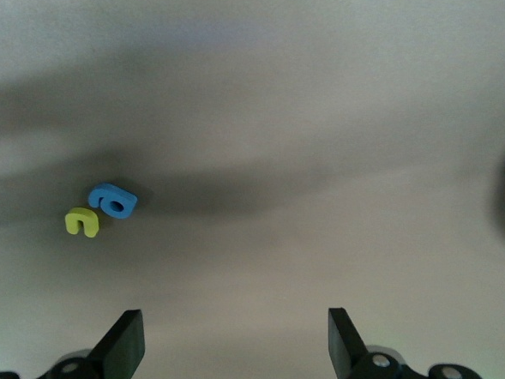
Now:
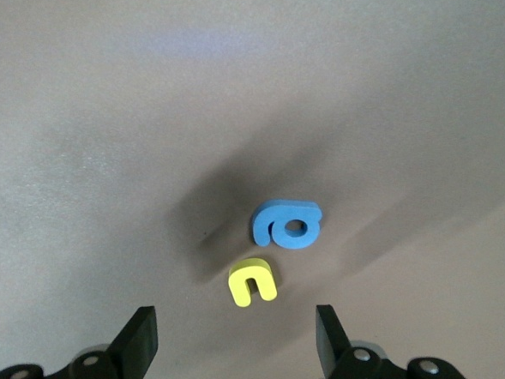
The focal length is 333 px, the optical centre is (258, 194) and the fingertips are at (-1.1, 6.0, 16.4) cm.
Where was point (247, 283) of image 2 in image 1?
[78, 222]
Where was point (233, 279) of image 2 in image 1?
[69, 216]
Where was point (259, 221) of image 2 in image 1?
[94, 193]
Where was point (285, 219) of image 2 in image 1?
[111, 199]
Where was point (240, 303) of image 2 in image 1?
[70, 231]
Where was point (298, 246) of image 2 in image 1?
[115, 216]
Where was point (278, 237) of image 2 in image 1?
[104, 206]
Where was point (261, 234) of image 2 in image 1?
[93, 200]
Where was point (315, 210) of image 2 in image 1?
[132, 201]
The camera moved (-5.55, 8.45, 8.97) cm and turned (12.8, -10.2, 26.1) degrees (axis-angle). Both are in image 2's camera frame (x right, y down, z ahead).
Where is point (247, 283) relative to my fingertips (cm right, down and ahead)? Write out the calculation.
Same point in image 1: (78, 222)
Lens distortion: small
Corrected for the turn = (78, 222) rotated by (-12.8, 10.2, -26.1) degrees = (184, 357)
Shift in y = 357 - 283 = 74 px
Pixels from centre = 357 - 194 = 163 px
Depth = (focal length * move down - pixels from centre * move ahead) / shift = (333 * 8.45 - 163 * 8.97) / 74 = (2813.85 - 1462.11) / 74 = 1351.74 / 74 = 18.3 cm
Right of the camera = (x - centre x) * depth / focal length = (247 - 258) * 18.3 / 333 = -0.6 cm
Down from the camera = (y - centre y) * depth / focal length = (283 - 194) * 18.3 / 333 = 4.9 cm
From the fingertips = (right, down, depth) - fingertips = (-0.6, 4.9, 18.3) - (-1.1, 6.0, 16.4) = (0.5, -1.1, 1.9) cm
Is that point where the fingertips would close? no
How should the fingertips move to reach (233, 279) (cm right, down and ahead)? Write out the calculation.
Same point in image 1: (69, 216)
Lens distortion: small
Corrected for the turn = (69, 216) rotated by (-12.8, 10.2, -26.1) degrees = (174, 355)
Shift in y = 355 - 279 = 76 px
Pixels from centre = 355 - 194 = 161 px
Depth = (focal length * move down - pixels from centre * move ahead) / shift = (333 * 8.45 - 161 * 8.97) / 76 = (2813.85 - 1444.17) / 76 = 1369.68 / 76 = 18.0 cm
Right of the camera = (x - centre x) * depth / focal length = (233 - 258) * 18.0 / 333 = -1.4 cm
Down from the camera = (y - centre y) * depth / focal length = (279 - 194) * 18.0 / 333 = 4.6 cm
From the fingertips = (right, down, depth) - fingertips = (-1.4, 4.6, 18.0) - (-1.1, 6.0, 16.4) = (-0.3, -1.4, 1.6) cm
Is that point where the fingertips would close? no
